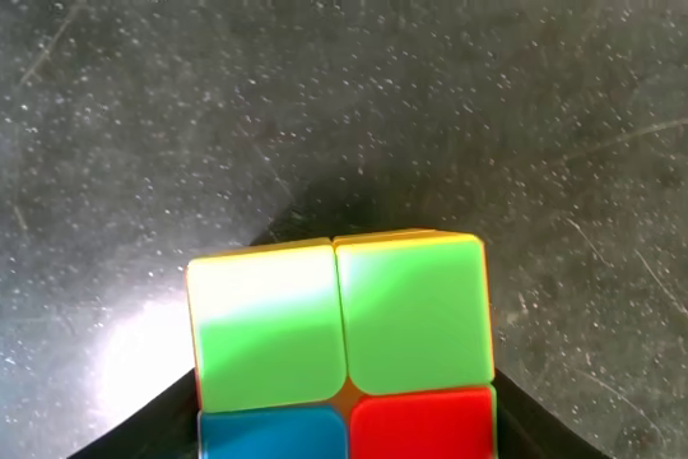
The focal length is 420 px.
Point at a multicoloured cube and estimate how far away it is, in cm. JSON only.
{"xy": [342, 323], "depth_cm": 7.3}
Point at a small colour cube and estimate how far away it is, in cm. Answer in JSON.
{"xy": [282, 432], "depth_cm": 7.0}
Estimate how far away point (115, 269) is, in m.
0.117
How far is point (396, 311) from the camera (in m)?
0.073
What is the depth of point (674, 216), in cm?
12.8
